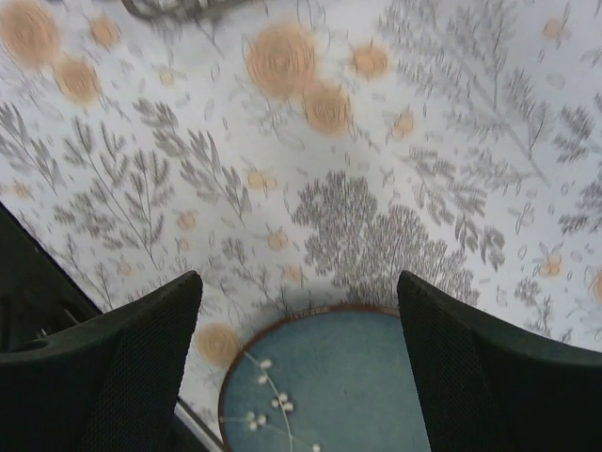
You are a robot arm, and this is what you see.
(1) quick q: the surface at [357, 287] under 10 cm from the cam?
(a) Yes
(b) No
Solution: b
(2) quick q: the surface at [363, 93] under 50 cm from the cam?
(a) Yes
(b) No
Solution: a
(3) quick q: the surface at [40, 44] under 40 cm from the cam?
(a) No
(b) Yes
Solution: b
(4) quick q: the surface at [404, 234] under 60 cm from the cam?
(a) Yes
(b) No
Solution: a
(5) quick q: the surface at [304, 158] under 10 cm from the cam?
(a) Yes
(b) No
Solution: b
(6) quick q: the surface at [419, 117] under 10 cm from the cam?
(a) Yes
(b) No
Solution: b
